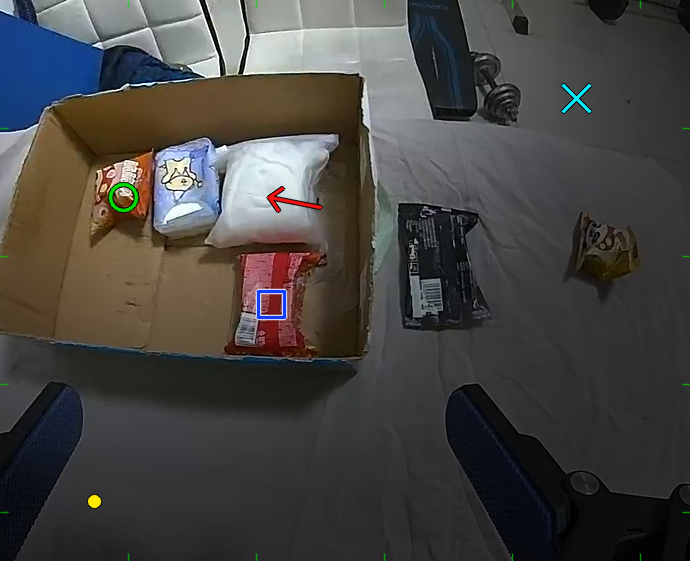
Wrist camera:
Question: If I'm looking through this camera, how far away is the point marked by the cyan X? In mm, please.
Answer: Around 1485 mm

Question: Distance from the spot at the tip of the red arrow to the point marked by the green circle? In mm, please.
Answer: Around 153 mm

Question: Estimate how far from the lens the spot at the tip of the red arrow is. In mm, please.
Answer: Around 394 mm

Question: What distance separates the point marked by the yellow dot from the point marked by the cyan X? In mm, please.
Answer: Around 1881 mm

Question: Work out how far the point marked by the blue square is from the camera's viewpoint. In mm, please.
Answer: Around 387 mm

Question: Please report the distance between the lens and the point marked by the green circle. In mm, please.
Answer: Around 398 mm

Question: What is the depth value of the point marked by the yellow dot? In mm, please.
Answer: Around 350 mm

